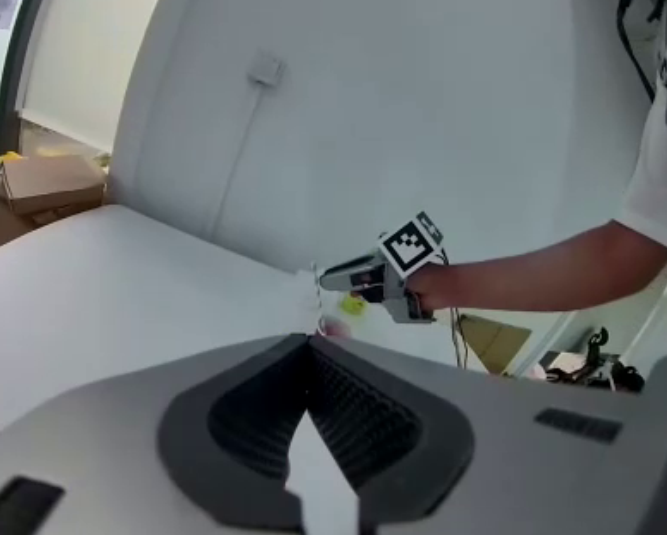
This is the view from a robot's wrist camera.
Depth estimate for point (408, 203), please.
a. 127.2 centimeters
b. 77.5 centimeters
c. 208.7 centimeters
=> b.
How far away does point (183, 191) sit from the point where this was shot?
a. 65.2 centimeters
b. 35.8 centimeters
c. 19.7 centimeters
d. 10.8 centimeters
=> a.
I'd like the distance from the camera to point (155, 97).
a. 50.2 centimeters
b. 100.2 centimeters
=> a.
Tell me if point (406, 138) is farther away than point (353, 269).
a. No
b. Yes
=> b.
